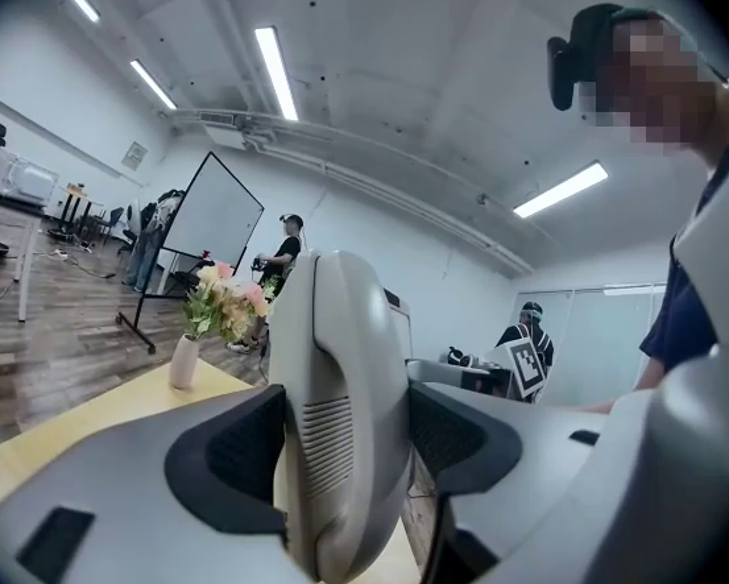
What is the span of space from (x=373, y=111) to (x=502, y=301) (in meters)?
4.021

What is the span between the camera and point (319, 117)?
9.261ft

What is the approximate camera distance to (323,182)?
3.407 metres

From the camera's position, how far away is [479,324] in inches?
134.41

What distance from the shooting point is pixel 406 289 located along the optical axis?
11.072ft

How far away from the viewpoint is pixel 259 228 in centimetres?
318.5

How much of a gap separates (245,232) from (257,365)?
5.491 ft

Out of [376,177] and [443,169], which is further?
[376,177]

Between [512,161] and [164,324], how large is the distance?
515.1 cm

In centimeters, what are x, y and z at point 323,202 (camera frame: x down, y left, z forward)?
(-162.8, 72.0, 336.8)

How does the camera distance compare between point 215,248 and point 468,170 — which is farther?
point 468,170

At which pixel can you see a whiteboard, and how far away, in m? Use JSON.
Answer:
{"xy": [211, 233], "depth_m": 1.668}

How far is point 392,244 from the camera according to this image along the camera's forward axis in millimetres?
3426

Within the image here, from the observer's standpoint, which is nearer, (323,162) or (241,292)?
(241,292)

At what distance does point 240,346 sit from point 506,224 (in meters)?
4.776

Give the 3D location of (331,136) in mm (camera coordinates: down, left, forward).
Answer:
(-2765, 533, 2969)

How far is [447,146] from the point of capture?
273.7 cm

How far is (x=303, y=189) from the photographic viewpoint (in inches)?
131.91

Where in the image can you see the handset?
[380,411]
